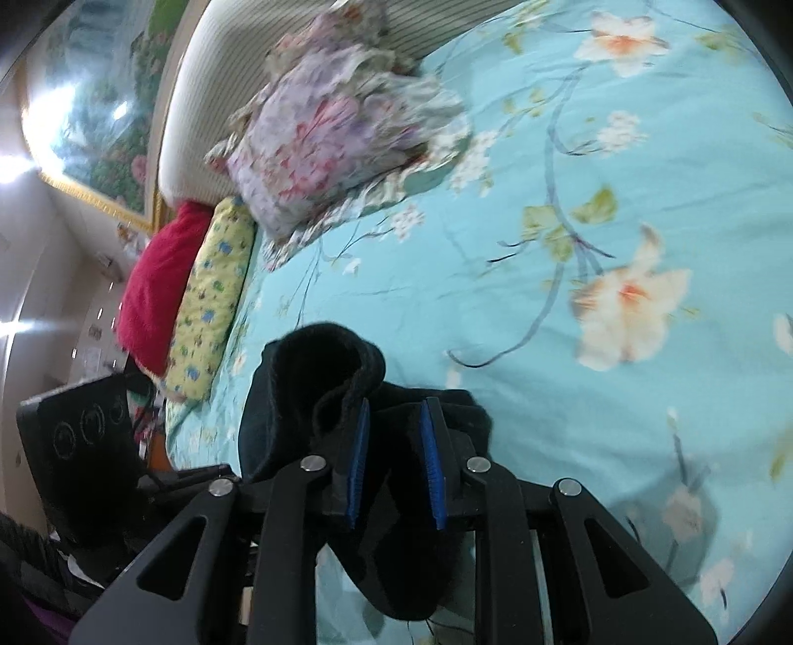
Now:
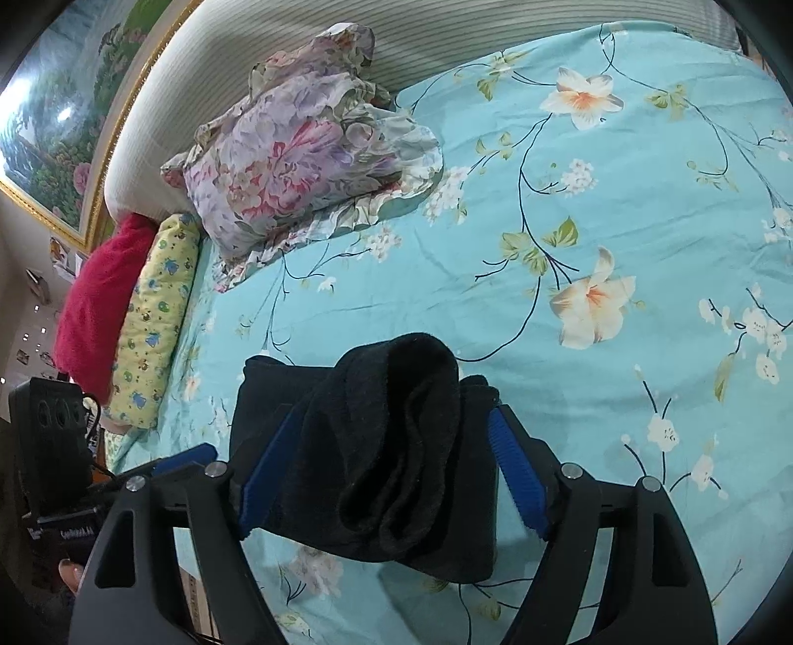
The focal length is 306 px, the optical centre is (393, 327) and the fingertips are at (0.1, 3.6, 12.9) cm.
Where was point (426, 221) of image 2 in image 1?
[451, 195]
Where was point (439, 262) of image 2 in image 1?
[458, 242]
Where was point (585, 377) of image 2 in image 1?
[598, 413]
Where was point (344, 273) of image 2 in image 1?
[369, 254]
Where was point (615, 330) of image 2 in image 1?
[653, 348]
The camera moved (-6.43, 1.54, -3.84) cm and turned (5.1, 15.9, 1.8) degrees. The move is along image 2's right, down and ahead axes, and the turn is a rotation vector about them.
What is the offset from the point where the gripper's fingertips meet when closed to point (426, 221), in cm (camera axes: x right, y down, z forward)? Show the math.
In image 1: (451, 195)
Lens distortion: small
Corrected for the turn = (451, 195) rotated by (-5.1, -15.9, -1.8) degrees = (361, 227)
Parallax in x = 361 - 426 = -65 px
Pixels from centre = 361 - 393 = -32 px
Depth = (focal length · move right - pixels from centre · move ahead) / parallax = (306 · (-6.43) - (-32) · (-3.84)) / (-65) = (-1967.58 - 122.88) / (-65) = -2090.46 / (-65) = 32.2 cm
Right of the camera ≈ 3.7 cm
Down from the camera ≈ -11.7 cm
Offset = (right, down, depth) - fingertips = (3.7, -11.7, 32.2) - (0.1, 3.6, 12.9) = (3.6, -15.3, 19.3) cm
Between the fingers? no
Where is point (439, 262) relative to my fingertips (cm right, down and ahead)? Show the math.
In image 1: (458, 242)
Lens distortion: small
Corrected for the turn = (458, 242) rotated by (-5.1, -15.9, -1.8) degrees = (369, 272)
Parallax in x = 369 - 439 = -70 px
Pixels from centre = 369 - 393 = -24 px
Depth = (focal length · move right - pixels from centre · move ahead) / parallax = (306 · (-6.43) - (-24) · (-3.84)) / (-70) = (-1967.58 - 92.16) / (-70) = -2059.74 / (-70) = 29.4 cm
Right of the camera ≈ 4.6 cm
Down from the camera ≈ -6.4 cm
Offset = (right, down, depth) - fingertips = (4.6, -6.4, 29.4) - (0.1, 3.6, 12.9) = (4.5, -10.0, 16.5) cm
Between the fingers? no
